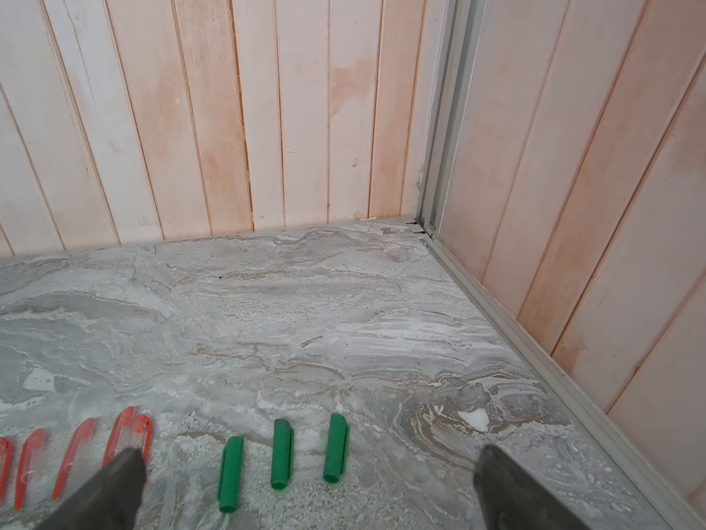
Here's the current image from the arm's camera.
> The spot at pixel [144, 146] and the spot at pixel [669, 34]: which one is nearer to the camera?
the spot at pixel [669, 34]
> What is the depth value of the spot at pixel [369, 112]?
19.6 inches
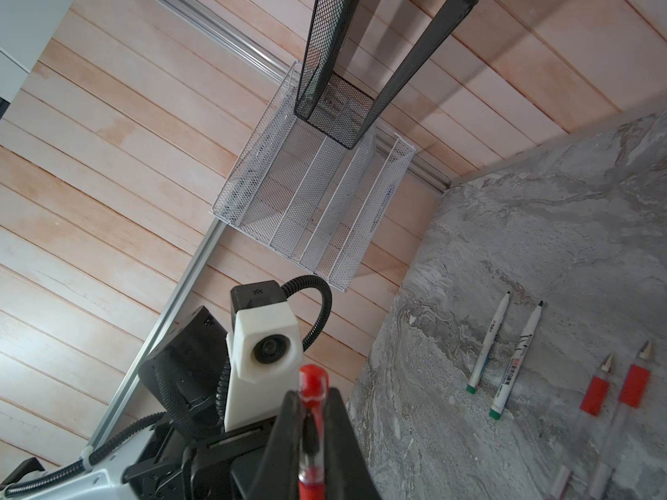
> The spot at pixel [241, 194] and the spot at pixel [520, 456]: which one is nearer to the camera?
the spot at pixel [520, 456]
> What is the depth value of the spot at pixel [102, 154]?
22.5 inches
